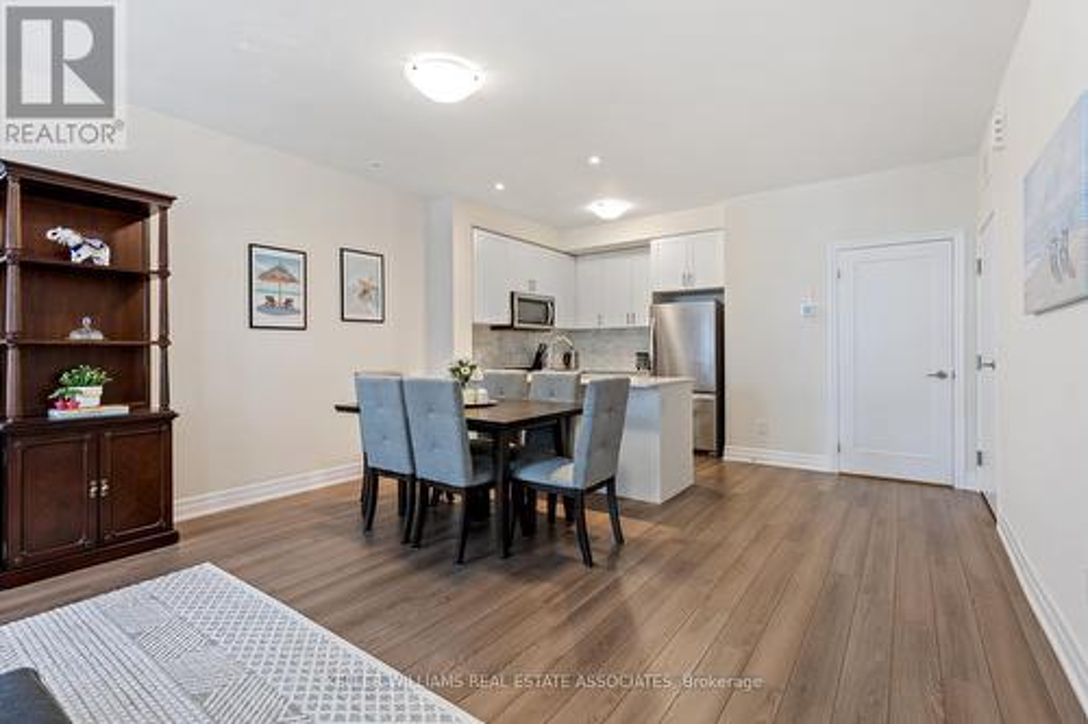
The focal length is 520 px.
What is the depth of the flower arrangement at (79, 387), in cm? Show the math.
Edges: (56, 380), (111, 380)
Real span ≈ 29.9 cm
Span in the image = 111 - 56 = 55 px
Distance = focal length * real span / span in the image = 520 * 29.9 / 55 = 282.7 cm
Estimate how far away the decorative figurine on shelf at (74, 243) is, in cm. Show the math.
Edges: (45, 236), (110, 258)
Real span ≈ 38.1 cm
Span in the image = sqrt((110 - 45)^2 + (258 - 236)^2) = 69 px
Distance = focal length * real span / span in the image = 520 * 38.1 / 69 = 287.1 cm
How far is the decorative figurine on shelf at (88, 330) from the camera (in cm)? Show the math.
Edges: (68, 337), (105, 337)
Real span ≈ 20.6 cm
Span in the image = 105 - 68 = 37 px
Distance = focal length * real span / span in the image = 520 * 20.6 / 37 = 289.5 cm
